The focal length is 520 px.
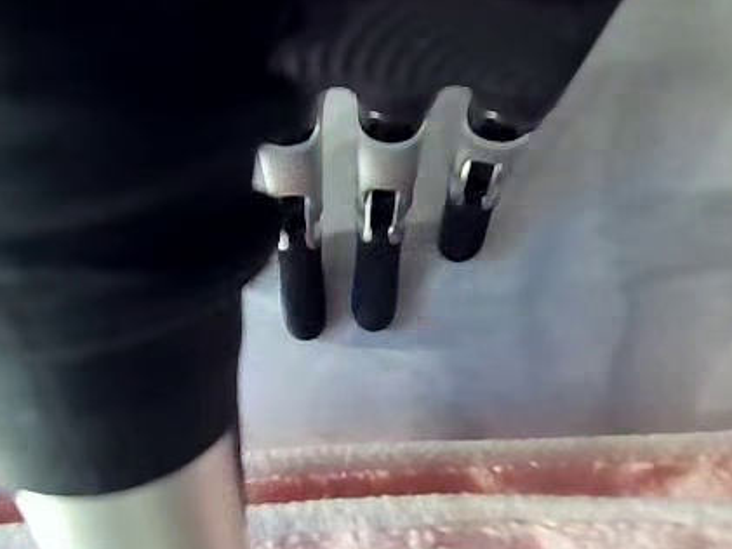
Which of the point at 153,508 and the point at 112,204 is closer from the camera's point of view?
the point at 112,204

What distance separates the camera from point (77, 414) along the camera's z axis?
0.062 meters

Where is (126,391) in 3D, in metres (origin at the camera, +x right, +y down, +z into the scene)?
(-0.030, 0.015, 0.063)

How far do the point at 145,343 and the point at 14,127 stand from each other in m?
0.027

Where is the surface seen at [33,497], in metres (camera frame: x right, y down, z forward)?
(-0.046, 0.031, 0.069)

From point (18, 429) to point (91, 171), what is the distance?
3.7 cm

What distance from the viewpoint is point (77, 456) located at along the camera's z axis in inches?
2.57

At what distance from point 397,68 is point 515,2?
0.015 m

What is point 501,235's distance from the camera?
0.175m

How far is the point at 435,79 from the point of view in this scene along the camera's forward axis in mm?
75

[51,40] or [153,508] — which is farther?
[153,508]

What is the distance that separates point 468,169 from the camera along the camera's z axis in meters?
0.149

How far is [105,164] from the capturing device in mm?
48

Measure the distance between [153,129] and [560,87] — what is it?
2.65 inches

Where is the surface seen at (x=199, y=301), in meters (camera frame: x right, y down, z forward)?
(-0.021, 0.003, 0.065)

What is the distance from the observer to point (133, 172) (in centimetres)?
5.0

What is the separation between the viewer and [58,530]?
0.073 m

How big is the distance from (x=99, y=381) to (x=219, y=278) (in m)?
0.019

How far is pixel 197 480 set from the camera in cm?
7.9

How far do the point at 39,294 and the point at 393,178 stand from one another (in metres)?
0.117
